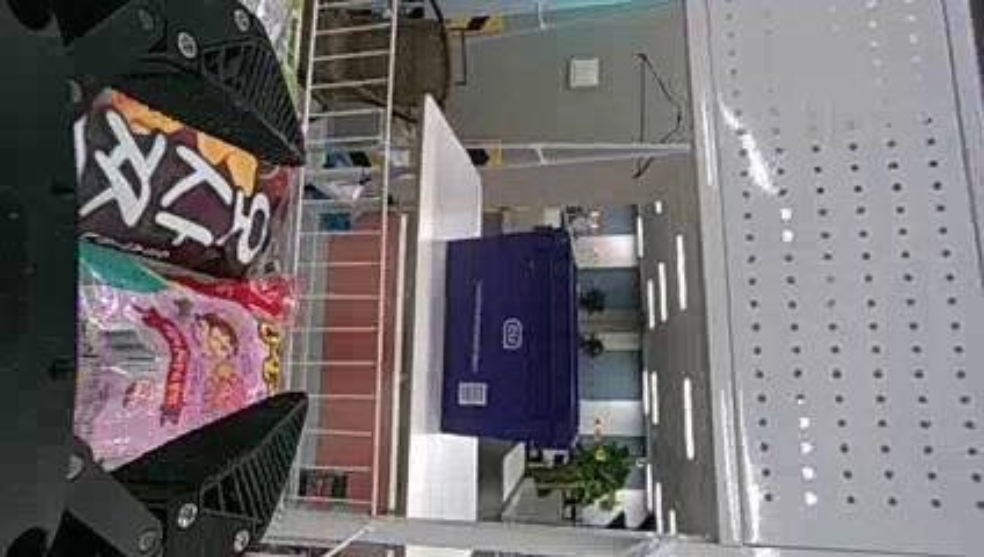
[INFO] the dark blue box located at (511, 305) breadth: 0.33 m
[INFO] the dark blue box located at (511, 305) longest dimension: 0.50 m
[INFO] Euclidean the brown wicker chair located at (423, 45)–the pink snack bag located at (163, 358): 1.62 m
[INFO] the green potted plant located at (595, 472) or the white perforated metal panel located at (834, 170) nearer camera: the white perforated metal panel
